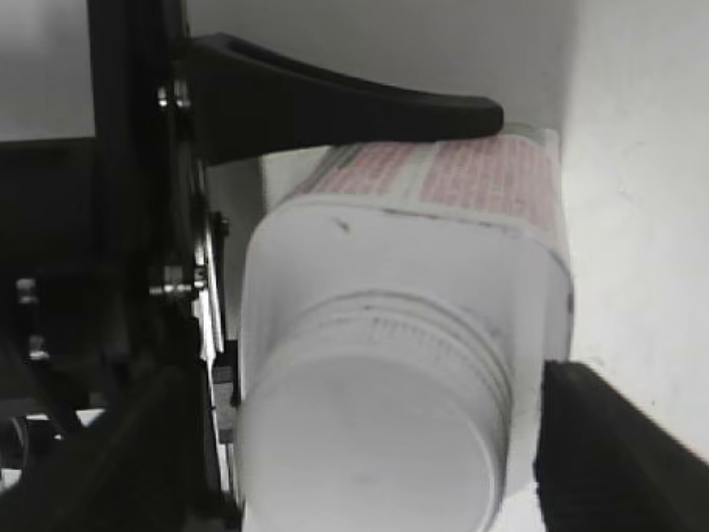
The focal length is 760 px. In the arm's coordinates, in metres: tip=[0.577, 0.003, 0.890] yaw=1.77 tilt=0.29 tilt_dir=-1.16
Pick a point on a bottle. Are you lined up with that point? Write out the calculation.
Bottle: pixel (408, 305)
Going straight down, the gripper lands at: (364, 422)
Offset right in the image ≈ 0.005 m
Offset up in the image ≈ 0.019 m
Image right, in the arm's axes = (cos(yaw), sin(yaw)) = (cos(1.77), sin(1.77)) = (-0.198, 0.980)
Image up, in the arm's axes = (-sin(yaw), cos(yaw)) = (-0.980, -0.198)
Move = offset right · image right + offset up · image up = 0.005 · (-0.198, 0.980) + 0.019 · (-0.980, -0.198) = (-0.020, 0.001) m
Goal = tip + move = (0.577, 0.003) + (-0.020, 0.001) = (0.557, 0.004) m
Length of the move = √((-0.020)² + 0.001²) = 0.02002 m
Lined up (within 0.02 m)? 0.02002 ≥ 0.02, so no
